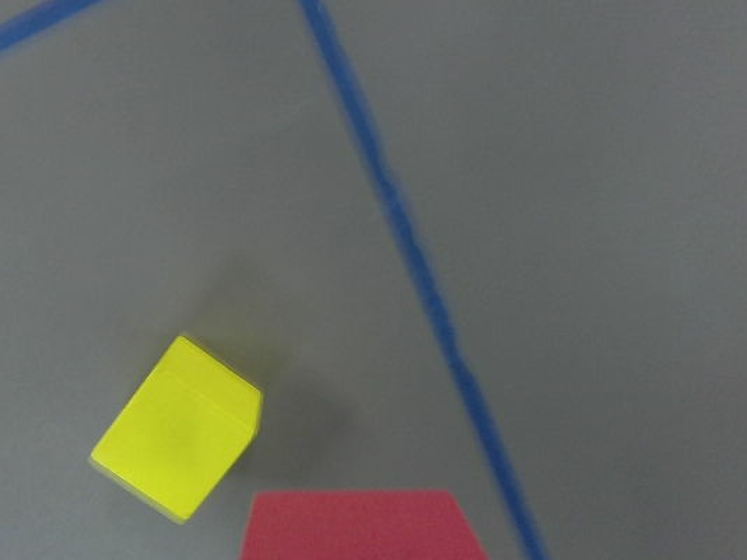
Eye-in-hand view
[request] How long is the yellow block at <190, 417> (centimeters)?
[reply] I'd guess 7.0 centimeters.
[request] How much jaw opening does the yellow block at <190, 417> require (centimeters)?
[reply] Something like 4.8 centimeters.
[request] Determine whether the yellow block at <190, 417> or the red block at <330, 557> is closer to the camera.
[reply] The red block, by the look of it.
